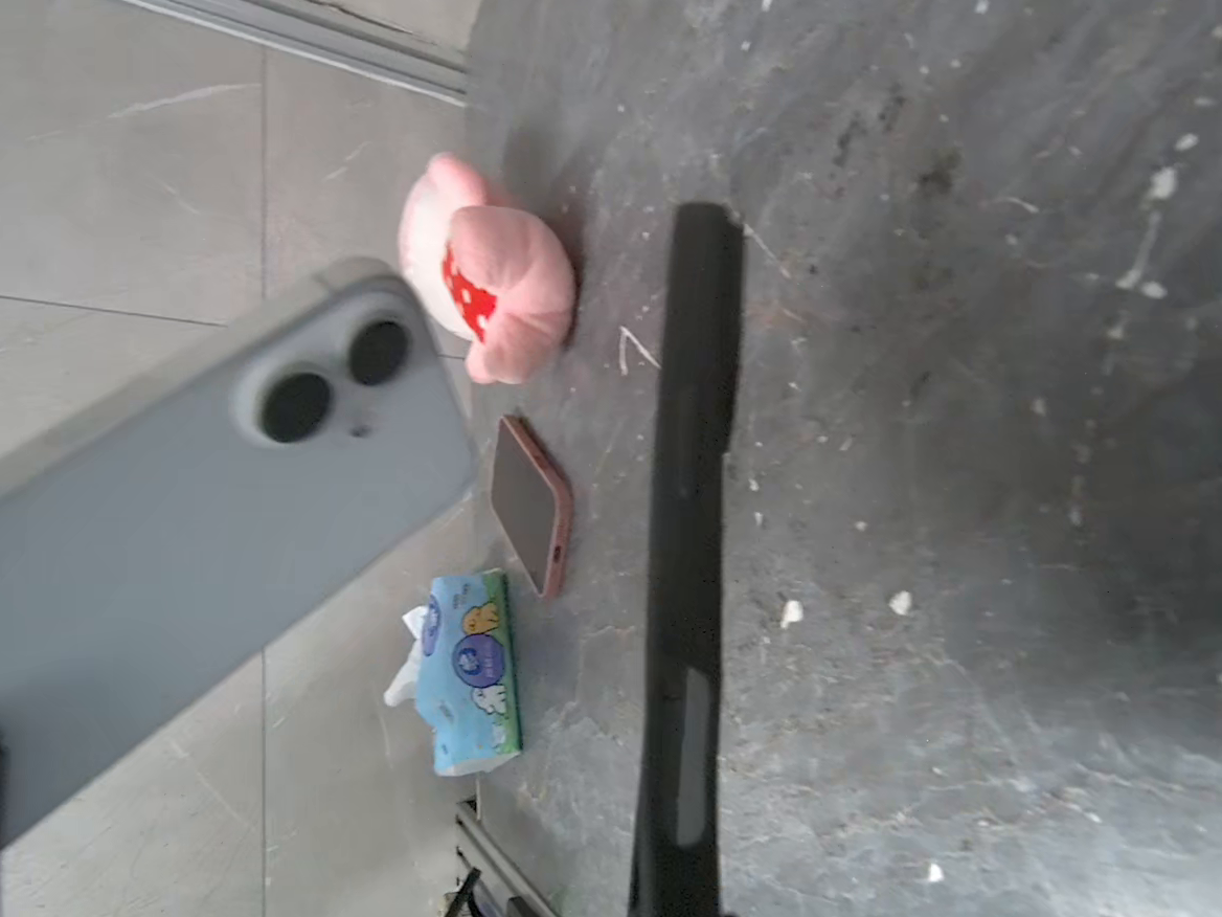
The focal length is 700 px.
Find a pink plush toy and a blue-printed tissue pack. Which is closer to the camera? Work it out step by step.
Pink plush toy: at (490, 273), depth ≈ 38.2 cm
Blue-printed tissue pack: at (469, 710), depth ≈ 51.2 cm
Comparison: 38.2 < 51.2
Closer to the camera: pink plush toy
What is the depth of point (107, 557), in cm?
13.2
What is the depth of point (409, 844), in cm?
69.6
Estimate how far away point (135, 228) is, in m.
0.61
